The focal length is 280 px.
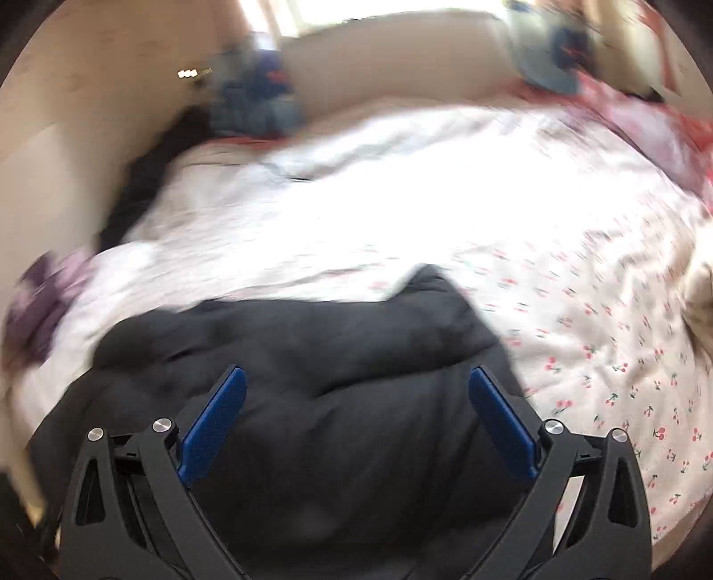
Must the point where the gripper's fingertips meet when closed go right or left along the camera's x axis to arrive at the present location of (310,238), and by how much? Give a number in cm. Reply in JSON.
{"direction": "left", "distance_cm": 8.2}

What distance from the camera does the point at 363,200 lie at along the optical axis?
1.866 feet

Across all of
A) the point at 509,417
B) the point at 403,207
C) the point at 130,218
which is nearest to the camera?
the point at 509,417

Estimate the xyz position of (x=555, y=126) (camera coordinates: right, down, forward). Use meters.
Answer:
(0.592, -0.497, 0.538)

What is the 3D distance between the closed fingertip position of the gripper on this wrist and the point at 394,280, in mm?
254

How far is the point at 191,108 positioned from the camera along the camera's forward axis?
0.892m

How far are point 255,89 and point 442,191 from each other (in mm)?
905

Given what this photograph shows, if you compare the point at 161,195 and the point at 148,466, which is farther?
the point at 161,195

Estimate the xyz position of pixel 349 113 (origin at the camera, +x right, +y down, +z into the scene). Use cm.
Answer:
(-1.8, -71.0, 91.9)

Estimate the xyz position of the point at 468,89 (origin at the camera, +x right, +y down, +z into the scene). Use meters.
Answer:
(0.470, -0.844, 0.834)

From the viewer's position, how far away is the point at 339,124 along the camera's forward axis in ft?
2.974

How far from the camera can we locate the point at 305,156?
2.627 feet

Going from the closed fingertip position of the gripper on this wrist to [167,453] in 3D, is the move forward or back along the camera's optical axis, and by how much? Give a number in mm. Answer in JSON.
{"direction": "back", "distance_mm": 76}

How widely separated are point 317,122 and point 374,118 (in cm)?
26.0

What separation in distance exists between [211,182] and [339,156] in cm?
51.0

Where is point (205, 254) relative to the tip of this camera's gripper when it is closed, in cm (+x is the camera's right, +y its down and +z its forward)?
(-35.2, -13.1, 45.7)

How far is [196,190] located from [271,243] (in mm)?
594

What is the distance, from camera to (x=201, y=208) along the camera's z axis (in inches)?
32.92

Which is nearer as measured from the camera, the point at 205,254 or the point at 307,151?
the point at 205,254

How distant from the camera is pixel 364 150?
2.376ft

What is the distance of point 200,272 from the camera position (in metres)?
0.533

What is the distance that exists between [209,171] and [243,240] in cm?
56.0

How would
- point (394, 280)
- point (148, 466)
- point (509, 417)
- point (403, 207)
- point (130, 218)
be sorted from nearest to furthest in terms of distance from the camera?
point (148, 466)
point (509, 417)
point (394, 280)
point (403, 207)
point (130, 218)

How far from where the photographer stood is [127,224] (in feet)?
2.454

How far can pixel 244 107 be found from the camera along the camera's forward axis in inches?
35.16

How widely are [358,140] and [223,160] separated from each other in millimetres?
576

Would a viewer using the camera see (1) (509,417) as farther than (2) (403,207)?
No
